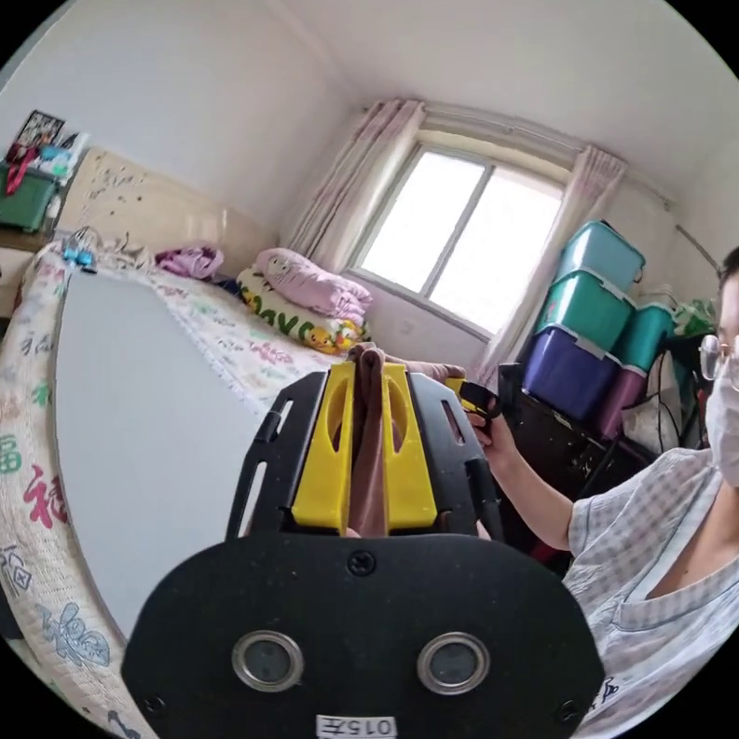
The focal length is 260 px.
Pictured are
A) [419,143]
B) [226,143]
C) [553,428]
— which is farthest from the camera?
[419,143]

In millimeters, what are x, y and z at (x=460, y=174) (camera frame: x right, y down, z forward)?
(909, -1909, 2054)

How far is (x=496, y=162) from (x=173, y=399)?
9.924 ft

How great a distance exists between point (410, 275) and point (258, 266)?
4.314 ft

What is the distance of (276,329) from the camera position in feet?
5.277

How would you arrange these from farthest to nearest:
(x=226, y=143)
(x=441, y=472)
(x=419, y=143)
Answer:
(x=419, y=143), (x=226, y=143), (x=441, y=472)

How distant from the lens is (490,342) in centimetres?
177.0

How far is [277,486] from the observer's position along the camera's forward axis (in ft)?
0.224

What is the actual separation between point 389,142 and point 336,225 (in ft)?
3.428

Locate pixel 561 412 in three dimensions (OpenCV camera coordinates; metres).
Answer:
(0.958, 0.223, 1.095)

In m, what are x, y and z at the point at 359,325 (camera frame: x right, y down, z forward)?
(-0.073, -0.311, 1.845)

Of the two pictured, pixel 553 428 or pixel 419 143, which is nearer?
pixel 553 428

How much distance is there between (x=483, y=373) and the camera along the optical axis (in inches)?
65.01

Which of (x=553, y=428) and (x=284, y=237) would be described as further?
(x=284, y=237)

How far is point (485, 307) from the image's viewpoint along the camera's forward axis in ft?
6.528

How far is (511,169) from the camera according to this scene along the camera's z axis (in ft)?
6.028

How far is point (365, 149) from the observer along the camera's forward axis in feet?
6.704

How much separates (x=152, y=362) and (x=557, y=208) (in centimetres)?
290.2

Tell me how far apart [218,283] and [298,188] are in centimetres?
146.5

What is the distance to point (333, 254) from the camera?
7.141ft

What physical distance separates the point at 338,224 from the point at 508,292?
5.250 ft

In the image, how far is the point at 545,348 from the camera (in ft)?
3.814

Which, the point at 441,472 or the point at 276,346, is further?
the point at 276,346
